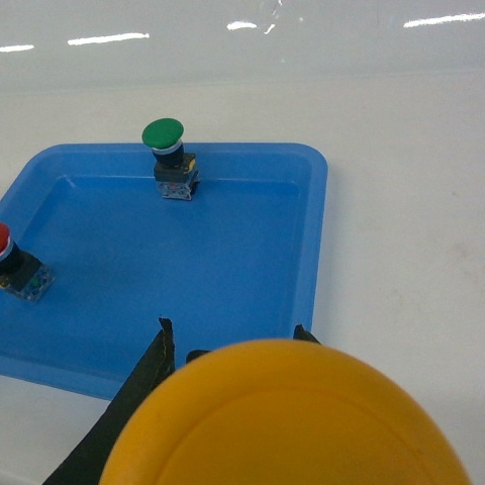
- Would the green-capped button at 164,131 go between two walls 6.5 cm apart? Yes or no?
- yes
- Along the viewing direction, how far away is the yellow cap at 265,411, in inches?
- It's 2.5 in away.
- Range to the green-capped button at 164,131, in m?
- Roughly 0.356 m.
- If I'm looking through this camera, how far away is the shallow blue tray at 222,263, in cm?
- That's 34.9 cm.
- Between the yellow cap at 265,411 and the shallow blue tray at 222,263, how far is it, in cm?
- Roughly 28.7 cm.
